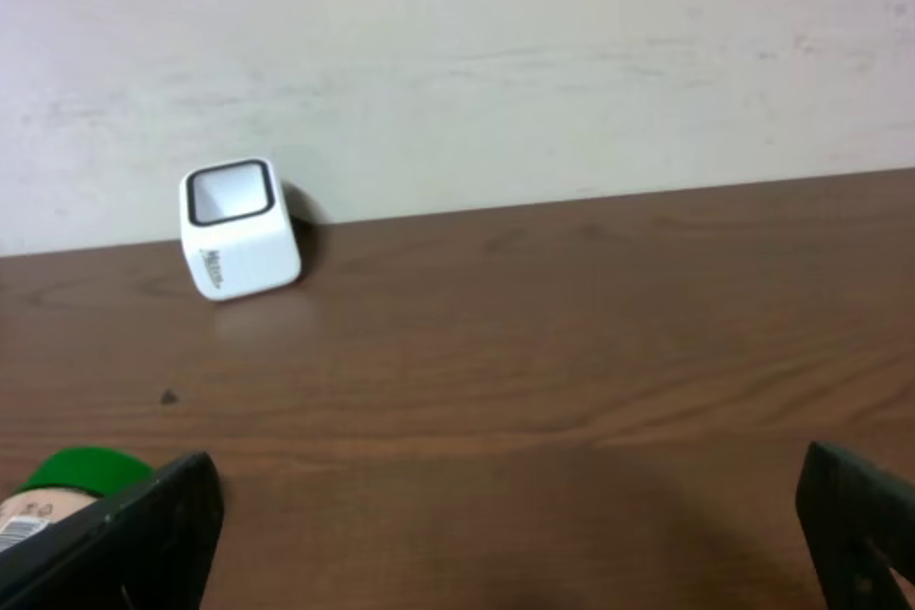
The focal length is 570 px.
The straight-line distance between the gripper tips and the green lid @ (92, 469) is 9.4in.
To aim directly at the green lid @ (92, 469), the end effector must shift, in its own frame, down.
